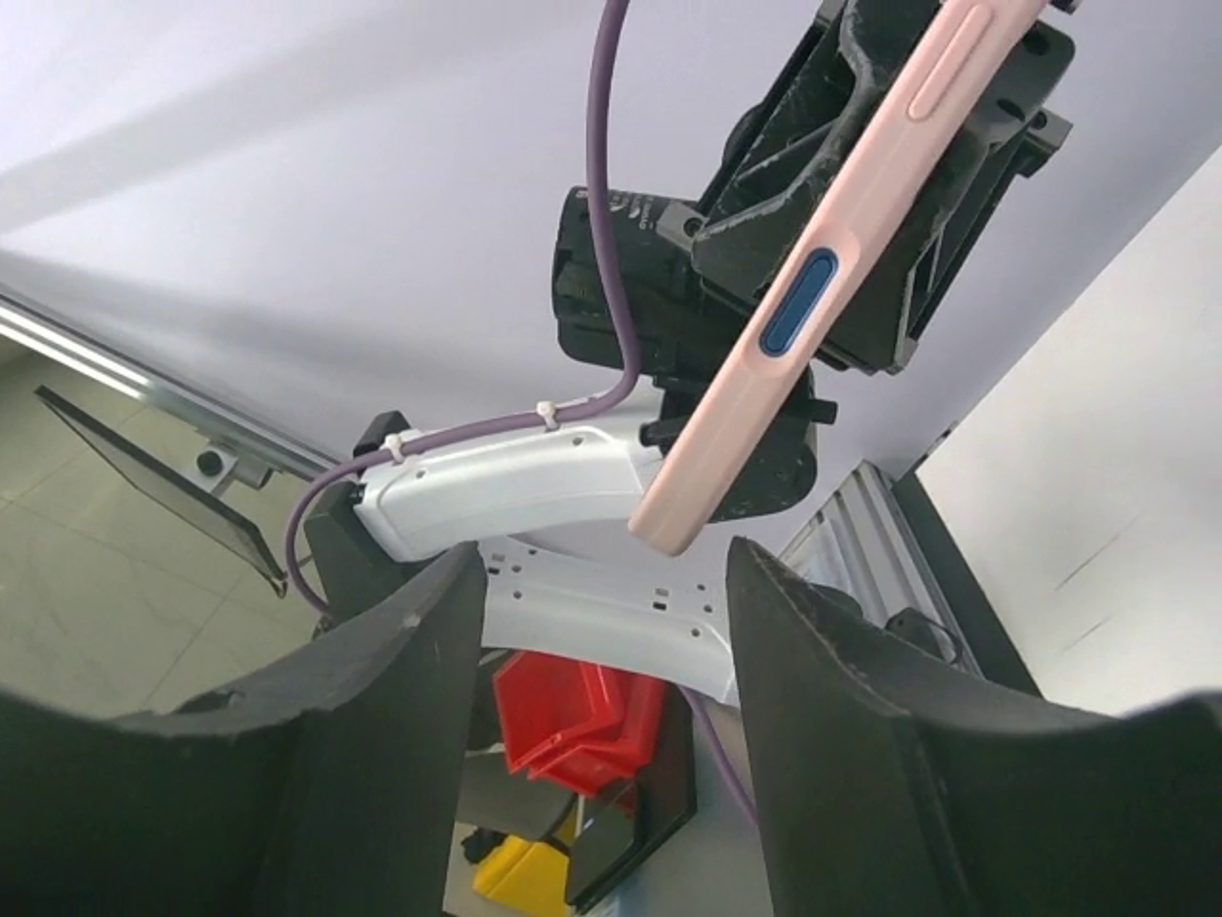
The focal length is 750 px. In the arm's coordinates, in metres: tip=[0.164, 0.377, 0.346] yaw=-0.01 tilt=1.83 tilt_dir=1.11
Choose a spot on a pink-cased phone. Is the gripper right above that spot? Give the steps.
Pink-cased phone: pixel (965, 46)
Where the gripper would land: right of the picture
Gap right in the picture ≈ 0.104 m, ignoring height (the point only appears left of the landing spot because of the viewpoint)
Gap up in the picture ≈ -0.008 m
Picture right, in the arm's axes = (cos(yaw), sin(yaw)) = (cos(-0.01), sin(-0.01)) = (1.000, -0.010)
Picture up, in the arm's axes = (-sin(yaw), cos(yaw)) = (0.010, 1.000)
Move = gap right × picture right + gap up × picture up = 0.104 × (1.000, -0.010) + (-0.008) × (0.010, 1.000) = (0.104, -0.009) m
Goal = tip + move = (0.164, 0.377) + (0.104, -0.009) = (0.268, 0.368) m
Length of the move = √(0.104² + (-0.009)²) = 0.104 m
Lined up (within 0.02 m)? 0.104 ≥ 0.02, so no
